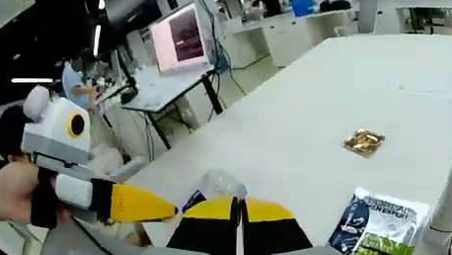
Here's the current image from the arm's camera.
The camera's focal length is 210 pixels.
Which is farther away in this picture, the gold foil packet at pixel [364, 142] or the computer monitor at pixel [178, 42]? The computer monitor is the farther one.
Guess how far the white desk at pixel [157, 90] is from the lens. It's about 0.702 meters away.
